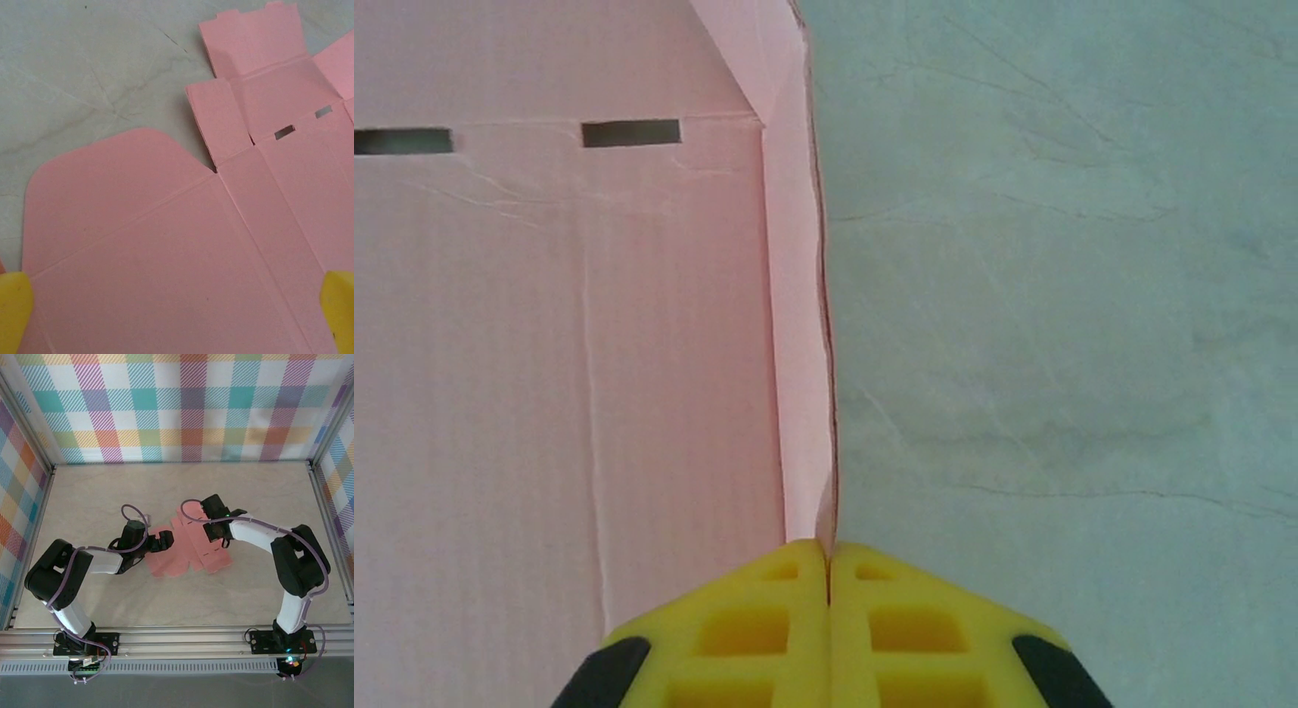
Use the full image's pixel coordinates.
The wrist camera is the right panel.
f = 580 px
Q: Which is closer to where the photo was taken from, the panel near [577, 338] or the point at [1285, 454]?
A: The panel near [577, 338]
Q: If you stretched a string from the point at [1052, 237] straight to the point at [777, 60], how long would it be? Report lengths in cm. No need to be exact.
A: Approximately 8 centimeters
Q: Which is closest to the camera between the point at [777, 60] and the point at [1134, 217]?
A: The point at [777, 60]
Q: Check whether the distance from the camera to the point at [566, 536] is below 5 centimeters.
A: Nope
